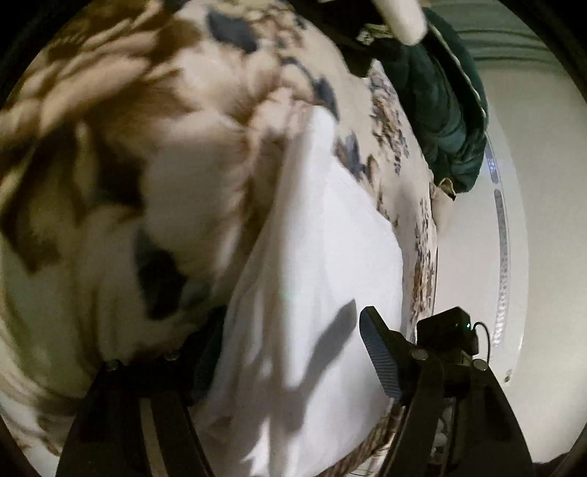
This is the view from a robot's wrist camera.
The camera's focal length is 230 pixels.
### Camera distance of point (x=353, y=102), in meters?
0.229 m

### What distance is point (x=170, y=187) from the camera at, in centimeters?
7.9 cm

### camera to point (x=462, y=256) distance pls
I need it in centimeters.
70.1 cm

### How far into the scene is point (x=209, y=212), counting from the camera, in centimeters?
9.4 cm

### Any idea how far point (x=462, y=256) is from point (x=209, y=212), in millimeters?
910 mm

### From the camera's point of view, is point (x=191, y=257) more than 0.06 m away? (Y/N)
Y

